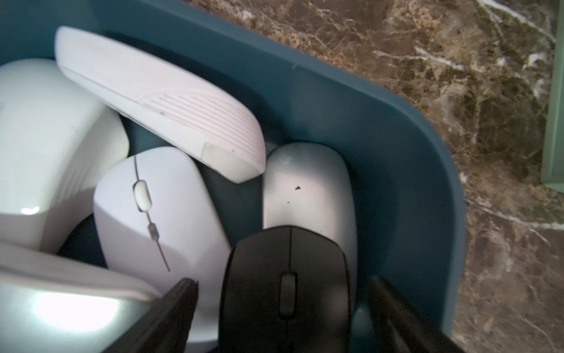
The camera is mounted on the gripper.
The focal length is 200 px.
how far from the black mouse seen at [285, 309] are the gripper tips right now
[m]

0.017m

